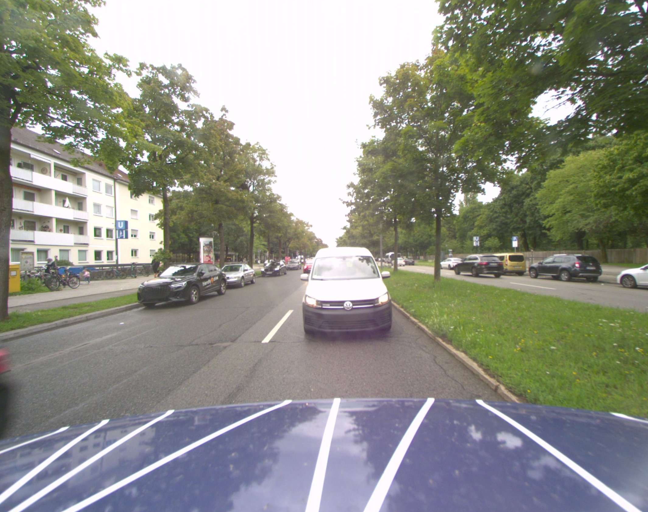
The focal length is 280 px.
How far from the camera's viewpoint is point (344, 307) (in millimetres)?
4936

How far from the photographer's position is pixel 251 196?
22.6m

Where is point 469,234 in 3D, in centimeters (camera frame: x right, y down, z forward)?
(3957, -574, 7355)

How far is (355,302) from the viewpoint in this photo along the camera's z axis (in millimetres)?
5002

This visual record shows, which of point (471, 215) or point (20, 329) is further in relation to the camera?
point (471, 215)

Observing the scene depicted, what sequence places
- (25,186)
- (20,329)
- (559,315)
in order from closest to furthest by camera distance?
(559,315) < (20,329) < (25,186)

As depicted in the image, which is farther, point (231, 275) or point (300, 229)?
point (300, 229)

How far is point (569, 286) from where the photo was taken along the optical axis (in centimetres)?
1418

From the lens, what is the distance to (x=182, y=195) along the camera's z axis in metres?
20.6

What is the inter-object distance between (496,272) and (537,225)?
45258mm

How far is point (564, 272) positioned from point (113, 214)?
48895 millimetres

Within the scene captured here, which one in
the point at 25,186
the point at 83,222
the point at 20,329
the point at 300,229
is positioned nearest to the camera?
the point at 20,329

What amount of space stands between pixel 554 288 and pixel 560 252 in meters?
36.9

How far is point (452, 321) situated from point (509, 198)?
6046 cm

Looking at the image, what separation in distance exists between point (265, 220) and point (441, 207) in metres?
19.7

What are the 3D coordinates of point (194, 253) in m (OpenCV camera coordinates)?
(-31.07, -0.64, 68.46)

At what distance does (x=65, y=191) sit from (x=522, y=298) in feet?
139

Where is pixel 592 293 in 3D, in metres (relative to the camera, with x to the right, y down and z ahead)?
(11.49, 1.58, 11.26)

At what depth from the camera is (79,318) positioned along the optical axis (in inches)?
342

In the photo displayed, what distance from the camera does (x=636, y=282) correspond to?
11929 millimetres

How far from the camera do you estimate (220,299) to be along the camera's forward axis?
40.9 ft

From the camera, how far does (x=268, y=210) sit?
2574 cm

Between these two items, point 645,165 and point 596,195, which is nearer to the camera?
point 645,165
